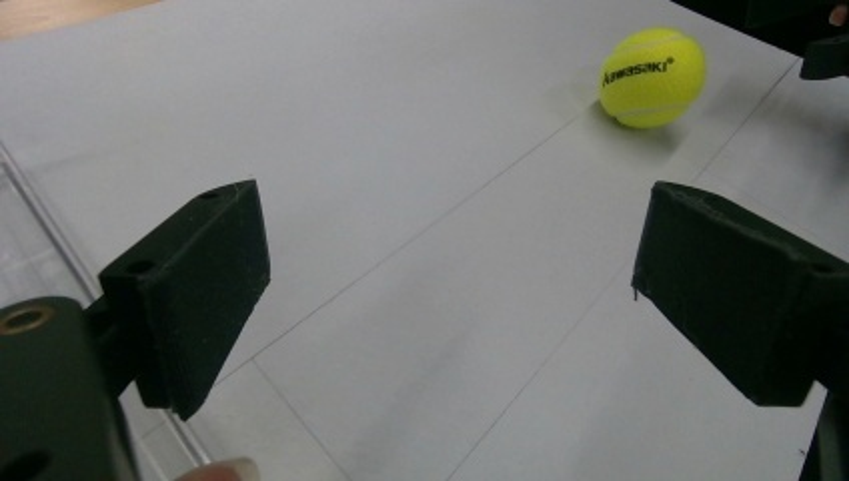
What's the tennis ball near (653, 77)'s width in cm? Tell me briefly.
Edge to edge, the tennis ball near (653, 77) spans 6 cm.

